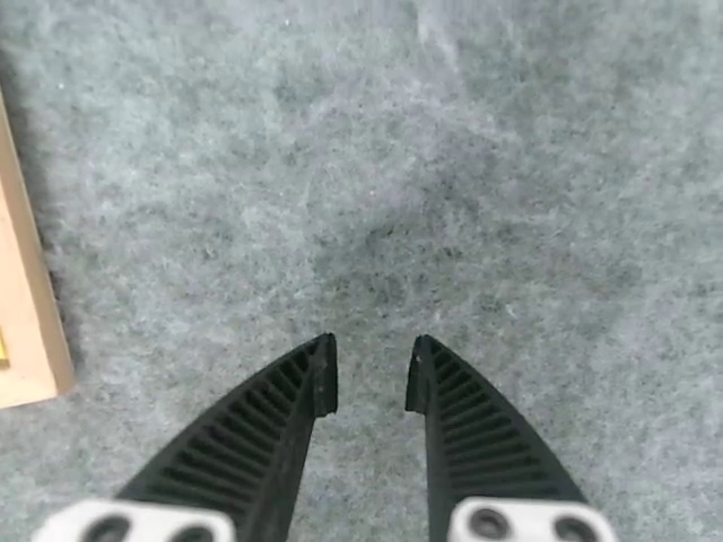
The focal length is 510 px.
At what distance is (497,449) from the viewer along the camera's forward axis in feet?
0.29

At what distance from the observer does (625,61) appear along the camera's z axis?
134 millimetres

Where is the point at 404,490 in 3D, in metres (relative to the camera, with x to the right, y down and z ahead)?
(0.009, 0.062, 0.144)

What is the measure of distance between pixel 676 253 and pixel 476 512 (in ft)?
0.34

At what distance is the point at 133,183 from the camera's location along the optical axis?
13.2 centimetres

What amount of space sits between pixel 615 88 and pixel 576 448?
3.92 inches

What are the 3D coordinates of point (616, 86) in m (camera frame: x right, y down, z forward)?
(0.064, -0.049, 0.135)

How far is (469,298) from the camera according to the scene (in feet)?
0.46

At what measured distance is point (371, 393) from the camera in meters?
0.14

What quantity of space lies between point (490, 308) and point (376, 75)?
0.07 m

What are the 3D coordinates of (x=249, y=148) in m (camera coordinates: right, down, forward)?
(-0.032, -0.032, 0.132)

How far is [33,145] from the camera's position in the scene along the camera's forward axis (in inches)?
5.12

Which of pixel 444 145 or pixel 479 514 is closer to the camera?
pixel 479 514

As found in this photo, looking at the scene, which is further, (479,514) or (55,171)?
(55,171)

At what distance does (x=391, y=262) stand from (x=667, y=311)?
7.8 centimetres

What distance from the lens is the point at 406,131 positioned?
133 millimetres

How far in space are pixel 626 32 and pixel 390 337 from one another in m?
0.10

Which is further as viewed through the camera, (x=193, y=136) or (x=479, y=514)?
(x=193, y=136)

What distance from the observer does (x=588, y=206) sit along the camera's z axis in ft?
0.45

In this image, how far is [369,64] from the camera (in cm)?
13.1

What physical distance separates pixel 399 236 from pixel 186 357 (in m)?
0.07
